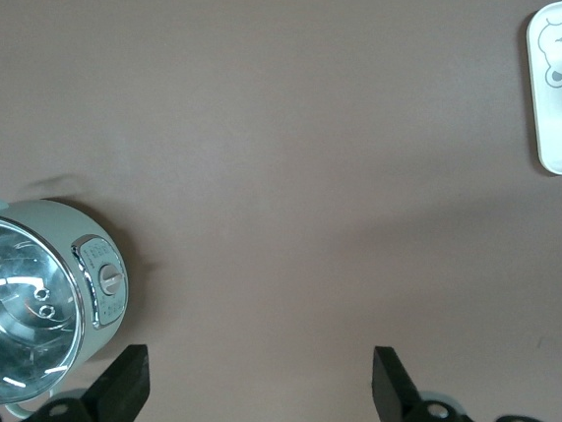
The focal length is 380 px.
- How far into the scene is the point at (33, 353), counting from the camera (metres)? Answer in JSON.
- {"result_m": 0.529}
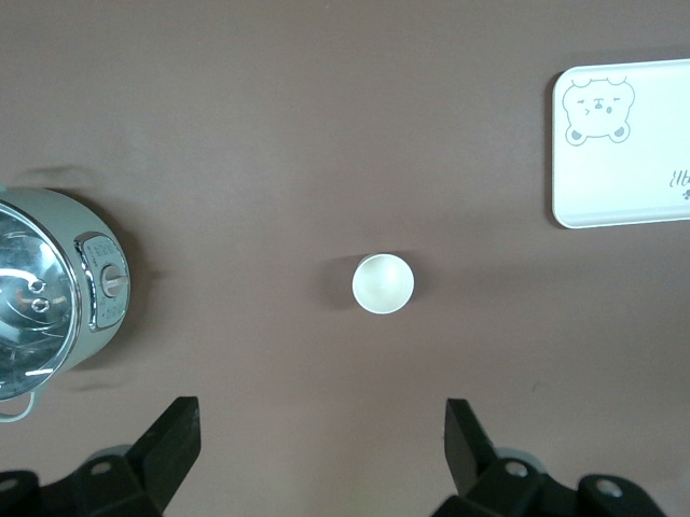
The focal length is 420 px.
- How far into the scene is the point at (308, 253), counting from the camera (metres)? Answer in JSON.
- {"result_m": 0.599}
